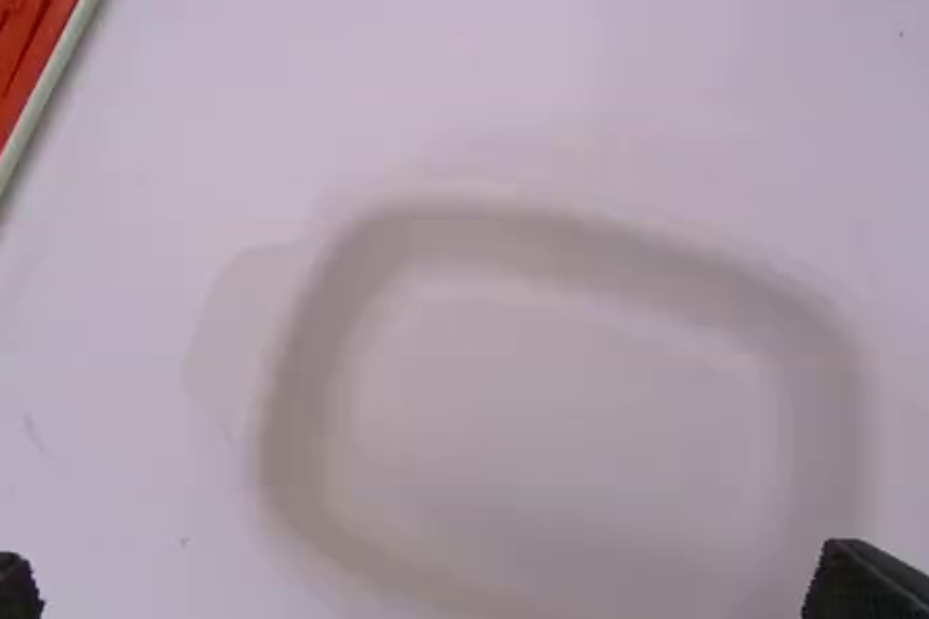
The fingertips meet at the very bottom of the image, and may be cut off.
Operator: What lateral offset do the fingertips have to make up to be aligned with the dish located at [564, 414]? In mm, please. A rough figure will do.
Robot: It comes to 49 millimeters to the right.
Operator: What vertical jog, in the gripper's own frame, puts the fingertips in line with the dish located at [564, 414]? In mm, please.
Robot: Move 89 millimeters down.
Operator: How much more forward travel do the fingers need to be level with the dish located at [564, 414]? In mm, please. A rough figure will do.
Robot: Looks like 168 millimeters.
